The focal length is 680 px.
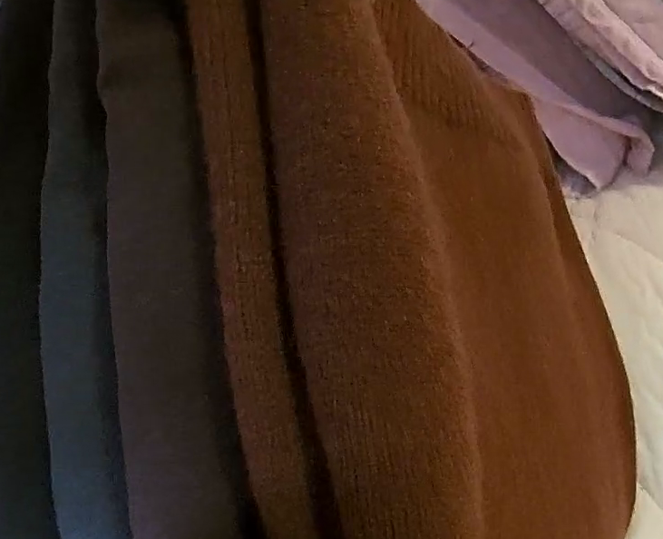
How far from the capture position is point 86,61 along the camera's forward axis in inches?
7.00

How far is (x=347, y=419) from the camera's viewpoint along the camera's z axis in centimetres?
11.2

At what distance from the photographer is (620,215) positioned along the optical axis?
524mm

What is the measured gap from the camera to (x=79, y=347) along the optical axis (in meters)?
0.136

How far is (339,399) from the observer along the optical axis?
11.3cm

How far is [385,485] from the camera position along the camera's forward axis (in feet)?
0.355

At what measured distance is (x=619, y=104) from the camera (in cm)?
65.9

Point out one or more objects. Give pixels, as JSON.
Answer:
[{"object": "brown sweater", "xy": [408, 278]}]

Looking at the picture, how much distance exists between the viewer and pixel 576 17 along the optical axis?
624 mm
